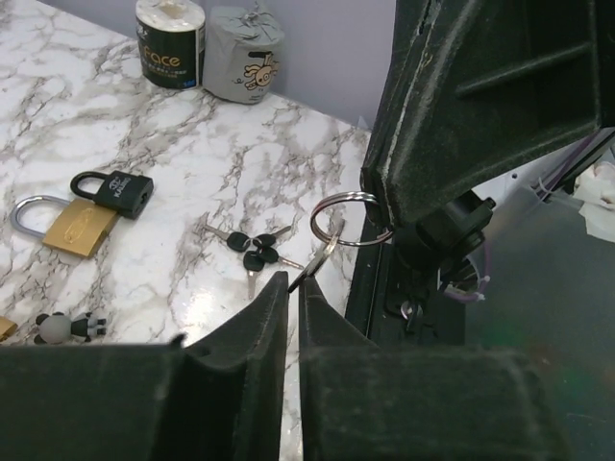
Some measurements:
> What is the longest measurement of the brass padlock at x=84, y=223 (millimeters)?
110 mm
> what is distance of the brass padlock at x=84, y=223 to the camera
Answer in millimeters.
418 mm
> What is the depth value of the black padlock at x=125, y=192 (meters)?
0.445 m
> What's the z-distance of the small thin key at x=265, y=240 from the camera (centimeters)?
48.0 cm
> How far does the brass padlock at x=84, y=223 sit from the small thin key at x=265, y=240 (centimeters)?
20.7 cm
